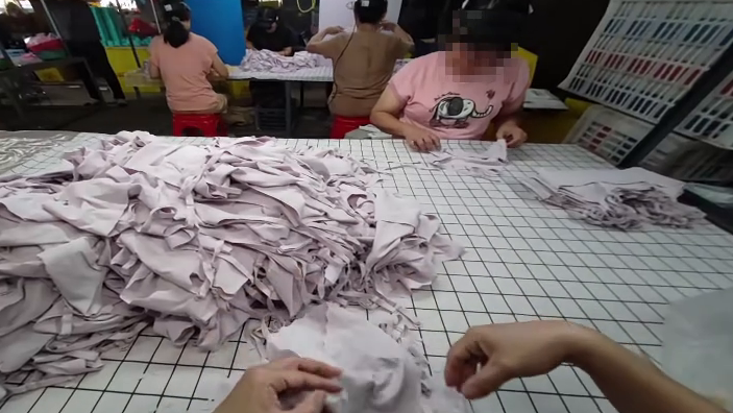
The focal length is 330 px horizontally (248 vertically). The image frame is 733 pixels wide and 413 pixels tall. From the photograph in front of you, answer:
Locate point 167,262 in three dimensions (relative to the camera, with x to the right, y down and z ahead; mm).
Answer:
(-278, 104, 403)

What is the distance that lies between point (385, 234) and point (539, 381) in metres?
0.328

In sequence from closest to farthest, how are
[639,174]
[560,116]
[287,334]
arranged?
1. [287,334]
2. [639,174]
3. [560,116]

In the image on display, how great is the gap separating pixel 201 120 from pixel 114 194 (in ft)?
6.434

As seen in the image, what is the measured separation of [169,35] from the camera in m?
1.770

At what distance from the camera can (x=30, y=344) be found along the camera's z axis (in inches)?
13.00

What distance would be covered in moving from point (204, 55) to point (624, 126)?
2055 mm

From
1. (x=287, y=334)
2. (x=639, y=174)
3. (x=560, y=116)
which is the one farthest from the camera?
(x=560, y=116)

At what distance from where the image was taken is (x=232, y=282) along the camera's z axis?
424 mm

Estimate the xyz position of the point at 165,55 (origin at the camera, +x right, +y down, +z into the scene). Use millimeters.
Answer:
(-1171, -1171, 1745)

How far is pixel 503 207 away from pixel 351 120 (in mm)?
1493

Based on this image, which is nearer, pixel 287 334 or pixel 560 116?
pixel 287 334

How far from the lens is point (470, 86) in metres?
1.224

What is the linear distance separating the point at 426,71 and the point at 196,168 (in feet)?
3.221

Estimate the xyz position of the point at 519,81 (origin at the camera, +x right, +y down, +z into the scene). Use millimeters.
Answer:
(470, -540, 1243)

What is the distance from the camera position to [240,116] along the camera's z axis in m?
2.843

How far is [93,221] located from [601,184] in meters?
1.080

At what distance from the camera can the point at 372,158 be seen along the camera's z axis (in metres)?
1.104

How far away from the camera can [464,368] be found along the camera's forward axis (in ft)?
1.261

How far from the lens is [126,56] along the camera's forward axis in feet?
10.389

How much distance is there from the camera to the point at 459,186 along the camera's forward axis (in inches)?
39.04

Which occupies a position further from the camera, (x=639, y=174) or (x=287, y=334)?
(x=639, y=174)
